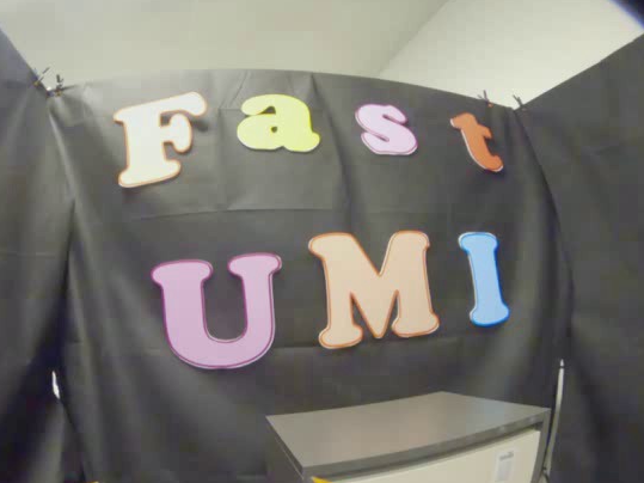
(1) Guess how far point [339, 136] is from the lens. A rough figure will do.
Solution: Somewhere near 107 centimetres.
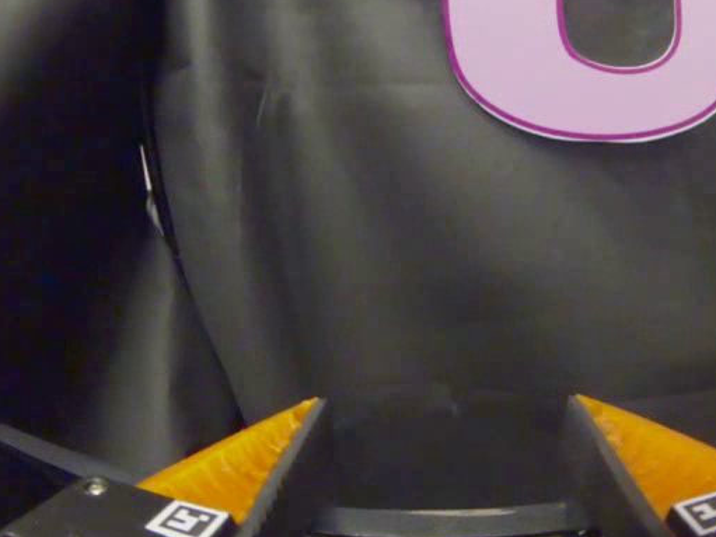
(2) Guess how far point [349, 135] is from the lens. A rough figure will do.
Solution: Somewhere near 33 centimetres.
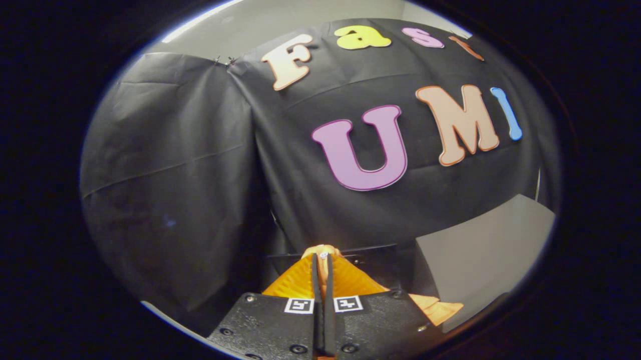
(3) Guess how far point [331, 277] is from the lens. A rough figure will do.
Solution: Somewhere near 9 centimetres.
